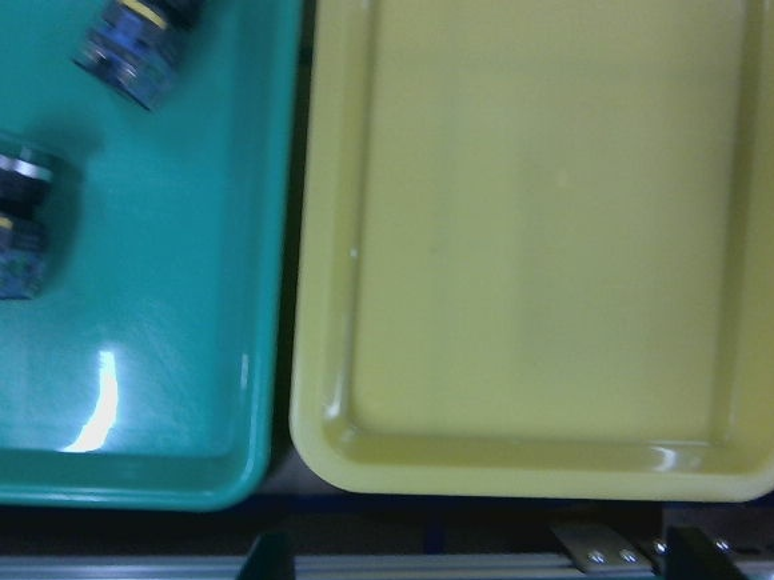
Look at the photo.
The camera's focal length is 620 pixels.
Say the move that gets the fingers lined up with the yellow tray @ [565, 223]. Answer: 2.4 inches right / 3.5 inches up
